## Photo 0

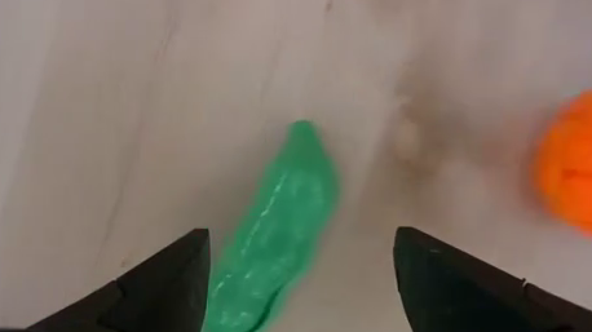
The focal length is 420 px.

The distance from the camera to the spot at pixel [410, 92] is 16.7 cm.
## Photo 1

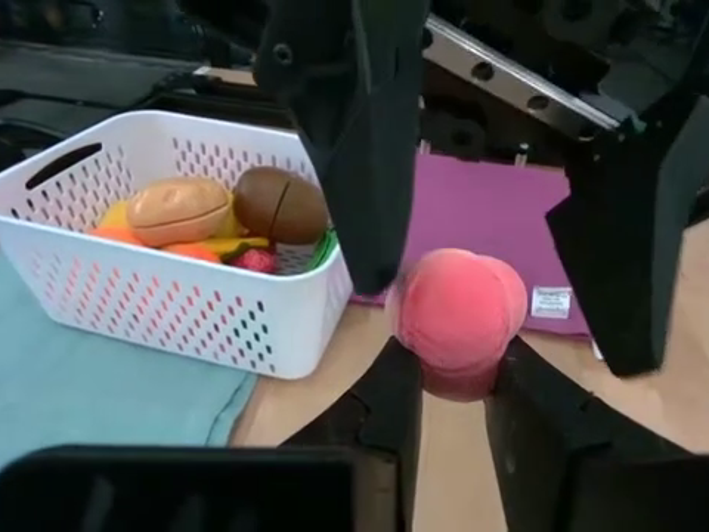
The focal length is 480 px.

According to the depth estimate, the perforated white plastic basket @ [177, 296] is 24.4 cm from the camera.
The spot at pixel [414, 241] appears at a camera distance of 38.1 cm.
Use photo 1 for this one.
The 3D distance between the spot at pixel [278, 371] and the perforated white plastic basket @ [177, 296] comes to 6.7 cm.
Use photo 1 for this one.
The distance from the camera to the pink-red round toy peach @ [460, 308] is 8.8 cm.
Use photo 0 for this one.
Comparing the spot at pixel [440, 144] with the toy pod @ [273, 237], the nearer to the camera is the toy pod @ [273, 237].
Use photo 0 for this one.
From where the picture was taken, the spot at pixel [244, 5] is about 16.5 cm away.
